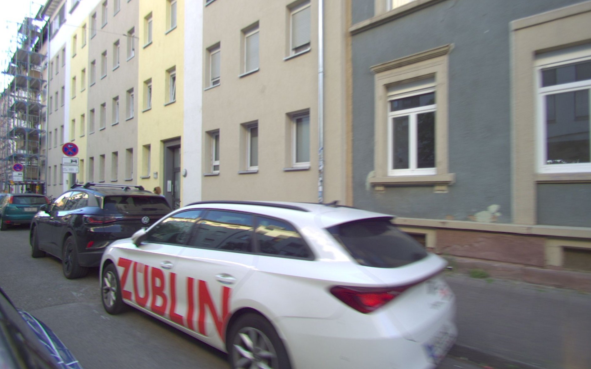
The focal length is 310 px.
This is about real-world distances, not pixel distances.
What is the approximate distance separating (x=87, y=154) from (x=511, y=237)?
21.0m

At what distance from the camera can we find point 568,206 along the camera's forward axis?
4468mm

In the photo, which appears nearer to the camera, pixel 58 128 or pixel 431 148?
pixel 431 148

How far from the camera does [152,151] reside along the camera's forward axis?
41.5ft

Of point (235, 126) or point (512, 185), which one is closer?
point (512, 185)

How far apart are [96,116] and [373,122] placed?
674 inches

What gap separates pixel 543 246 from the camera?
462 cm

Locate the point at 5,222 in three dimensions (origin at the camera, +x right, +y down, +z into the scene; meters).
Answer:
(-11.06, 1.41, 11.68)

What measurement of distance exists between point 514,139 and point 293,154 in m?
4.67

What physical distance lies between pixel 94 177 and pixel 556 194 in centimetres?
2033

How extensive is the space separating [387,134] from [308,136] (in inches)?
86.3

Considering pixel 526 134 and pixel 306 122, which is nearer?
pixel 526 134

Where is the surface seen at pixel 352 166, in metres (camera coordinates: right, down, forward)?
(1.24, -0.38, 6.74)

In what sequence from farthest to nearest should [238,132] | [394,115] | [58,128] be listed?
1. [58,128]
2. [238,132]
3. [394,115]

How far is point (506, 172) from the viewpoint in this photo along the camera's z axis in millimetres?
4962

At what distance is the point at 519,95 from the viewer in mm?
4821

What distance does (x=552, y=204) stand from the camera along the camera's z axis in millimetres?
4611

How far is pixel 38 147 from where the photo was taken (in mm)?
27274

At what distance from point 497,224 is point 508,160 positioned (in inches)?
39.4

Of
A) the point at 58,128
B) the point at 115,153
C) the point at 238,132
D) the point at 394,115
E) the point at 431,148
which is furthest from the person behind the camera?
the point at 58,128

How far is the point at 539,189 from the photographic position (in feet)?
15.3

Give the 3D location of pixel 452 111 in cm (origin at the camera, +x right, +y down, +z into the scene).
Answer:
(275, -124, 547)

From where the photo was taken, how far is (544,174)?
4703 millimetres
